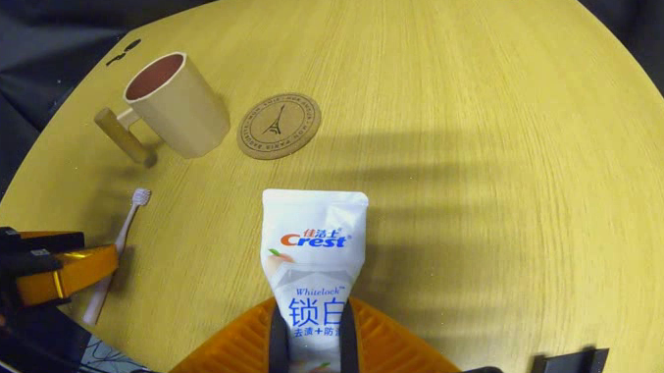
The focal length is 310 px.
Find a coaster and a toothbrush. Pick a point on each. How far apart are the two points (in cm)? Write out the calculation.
Coaster: pixel (280, 127), depth ~ 31.5 cm
Toothbrush: pixel (139, 193), depth ~ 31.2 cm
Gap in the image plane ~ 17.5 cm
Depth gap = 31.5 - 31.2 = 0.3 cm
Distance = sqrt(gap in the image plane**2 + depth gap**2) = sqrt(17.5**2 + 0.3**2) = 17.5 cm
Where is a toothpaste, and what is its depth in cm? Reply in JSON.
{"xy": [314, 220], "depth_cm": 14.2}
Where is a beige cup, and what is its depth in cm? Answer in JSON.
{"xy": [170, 97], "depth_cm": 26.3}
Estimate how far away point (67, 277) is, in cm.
18.1
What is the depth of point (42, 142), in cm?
56.2
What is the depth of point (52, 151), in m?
0.506
